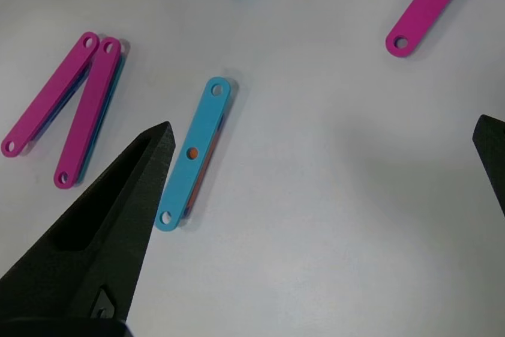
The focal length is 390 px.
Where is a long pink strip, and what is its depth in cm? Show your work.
Position in the image: (108, 53)
Endpoints: (62, 188), (114, 38)
Span in the image = √((114 - 62)² + (188 - 38)²) = 159 px
Actual span ≈ 12.8 cm
Depth = focal length · actual span / span in the image = 390 · 12.8 / 159 = 31.4 cm
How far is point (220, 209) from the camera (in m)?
0.285
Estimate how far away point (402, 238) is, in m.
0.251
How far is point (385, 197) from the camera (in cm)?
25.8
